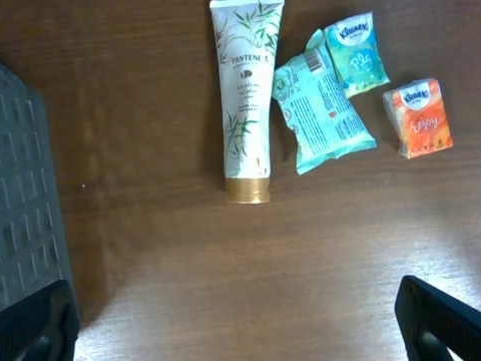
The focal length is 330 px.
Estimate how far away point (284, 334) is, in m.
0.407
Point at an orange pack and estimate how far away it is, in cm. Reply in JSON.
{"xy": [421, 118], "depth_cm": 33.8}
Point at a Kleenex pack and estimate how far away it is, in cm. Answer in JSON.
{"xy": [358, 52], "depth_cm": 32.2}
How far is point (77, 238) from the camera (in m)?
0.386
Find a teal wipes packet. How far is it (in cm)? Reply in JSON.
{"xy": [323, 114], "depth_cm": 32.6}
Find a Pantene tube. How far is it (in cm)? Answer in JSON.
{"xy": [246, 100], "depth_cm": 32.1}
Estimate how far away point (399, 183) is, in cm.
37.8
